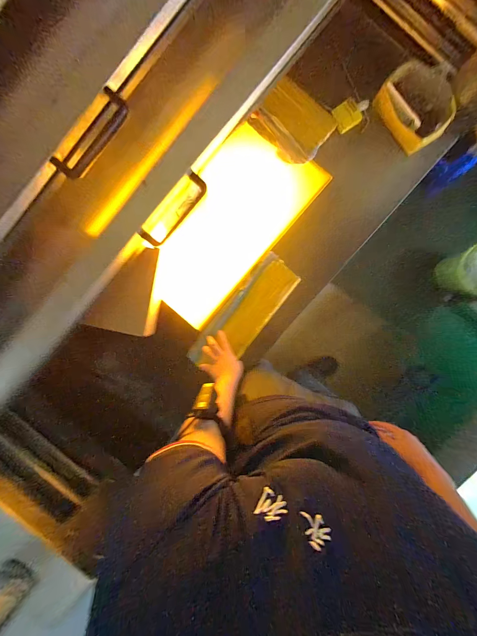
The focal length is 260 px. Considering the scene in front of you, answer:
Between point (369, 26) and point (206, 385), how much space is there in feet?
3.31

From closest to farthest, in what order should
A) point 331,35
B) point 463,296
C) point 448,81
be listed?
point 448,81
point 331,35
point 463,296

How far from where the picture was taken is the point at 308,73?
78.6 cm

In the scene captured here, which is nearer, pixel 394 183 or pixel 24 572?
pixel 24 572

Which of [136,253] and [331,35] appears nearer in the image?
[136,253]

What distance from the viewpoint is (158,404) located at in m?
0.89

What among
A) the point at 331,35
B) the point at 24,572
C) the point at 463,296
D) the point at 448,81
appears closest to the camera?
the point at 24,572

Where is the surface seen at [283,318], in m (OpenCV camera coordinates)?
(0.214, 0.005, 1.219)

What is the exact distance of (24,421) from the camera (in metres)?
0.69

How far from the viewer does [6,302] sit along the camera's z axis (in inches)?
25.20

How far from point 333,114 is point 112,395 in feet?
3.61

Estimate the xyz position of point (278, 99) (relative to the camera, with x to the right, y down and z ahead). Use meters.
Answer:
(0.116, -0.629, 0.735)

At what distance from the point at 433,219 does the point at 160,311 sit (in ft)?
5.78

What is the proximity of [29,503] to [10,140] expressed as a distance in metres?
0.89

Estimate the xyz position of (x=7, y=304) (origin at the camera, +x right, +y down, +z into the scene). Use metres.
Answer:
(-0.581, -0.035, 0.642)

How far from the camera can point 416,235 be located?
1.70 m

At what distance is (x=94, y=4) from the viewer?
1.851 feet

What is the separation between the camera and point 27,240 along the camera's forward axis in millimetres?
634

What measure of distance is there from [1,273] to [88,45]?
1.896ft

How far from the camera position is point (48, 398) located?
0.74 meters

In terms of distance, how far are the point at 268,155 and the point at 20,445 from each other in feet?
3.48

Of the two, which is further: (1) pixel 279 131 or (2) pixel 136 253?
(1) pixel 279 131

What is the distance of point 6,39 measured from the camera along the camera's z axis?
20.93 inches
